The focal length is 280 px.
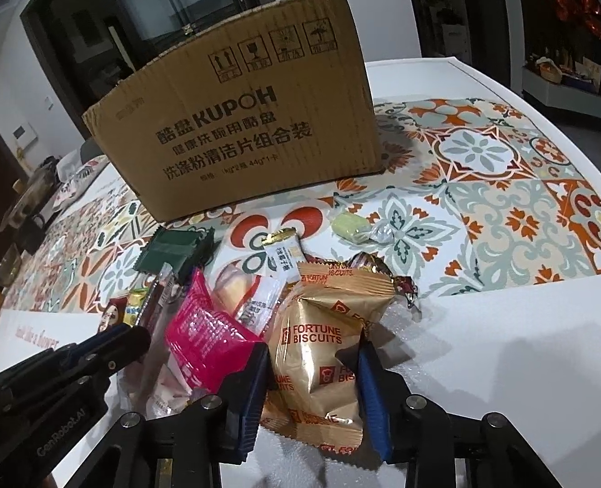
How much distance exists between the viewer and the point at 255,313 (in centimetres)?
15.5

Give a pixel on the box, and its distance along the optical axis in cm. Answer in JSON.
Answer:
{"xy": [240, 110], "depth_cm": 18.3}

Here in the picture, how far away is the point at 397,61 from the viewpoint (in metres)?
0.493

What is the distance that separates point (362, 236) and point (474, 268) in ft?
0.239

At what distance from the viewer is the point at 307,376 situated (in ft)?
0.299

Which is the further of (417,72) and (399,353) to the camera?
(417,72)

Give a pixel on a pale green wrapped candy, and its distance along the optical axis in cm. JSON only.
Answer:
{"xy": [352, 228], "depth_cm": 17.6}

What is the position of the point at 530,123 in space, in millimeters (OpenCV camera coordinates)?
(265, -154, 224)

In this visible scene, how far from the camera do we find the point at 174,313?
0.620 ft

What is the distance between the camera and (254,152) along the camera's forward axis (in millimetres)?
211

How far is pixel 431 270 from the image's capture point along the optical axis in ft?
0.491

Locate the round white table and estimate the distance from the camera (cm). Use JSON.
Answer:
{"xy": [536, 348], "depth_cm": 9.7}

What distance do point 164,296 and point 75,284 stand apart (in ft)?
0.749

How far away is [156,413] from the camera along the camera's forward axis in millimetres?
139

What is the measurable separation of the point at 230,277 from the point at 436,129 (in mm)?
246

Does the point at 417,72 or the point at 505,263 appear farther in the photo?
the point at 417,72

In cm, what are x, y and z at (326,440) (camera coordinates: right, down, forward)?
(0.8, 6.8, 8.0)

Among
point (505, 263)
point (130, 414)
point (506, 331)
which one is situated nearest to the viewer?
point (130, 414)

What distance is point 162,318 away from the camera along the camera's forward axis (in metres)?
0.188

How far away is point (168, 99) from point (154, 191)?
99 mm
